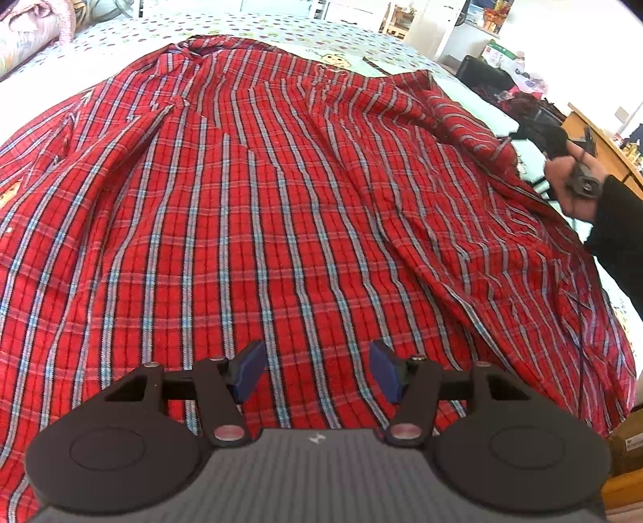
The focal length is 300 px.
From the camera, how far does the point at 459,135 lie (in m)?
0.36

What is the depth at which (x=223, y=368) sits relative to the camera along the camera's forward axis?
0.09 m

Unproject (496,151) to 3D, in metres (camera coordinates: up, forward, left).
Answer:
(0.163, 0.330, -0.239)

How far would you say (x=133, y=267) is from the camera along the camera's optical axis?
0.570 ft

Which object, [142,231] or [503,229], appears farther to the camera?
[503,229]

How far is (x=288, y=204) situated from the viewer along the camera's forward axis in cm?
24.8

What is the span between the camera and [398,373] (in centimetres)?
9.1

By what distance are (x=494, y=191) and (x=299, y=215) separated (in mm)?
289

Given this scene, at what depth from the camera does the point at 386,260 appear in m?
0.24

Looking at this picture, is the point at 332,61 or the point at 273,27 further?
the point at 273,27

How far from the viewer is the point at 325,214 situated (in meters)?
0.25

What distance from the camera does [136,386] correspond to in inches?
2.95

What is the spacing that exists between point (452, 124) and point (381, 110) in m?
0.11

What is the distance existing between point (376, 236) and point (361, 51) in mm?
795

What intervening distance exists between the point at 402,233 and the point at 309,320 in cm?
11.6

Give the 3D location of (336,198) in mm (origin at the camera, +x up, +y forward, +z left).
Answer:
(68, 269, -18)

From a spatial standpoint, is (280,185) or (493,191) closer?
(280,185)
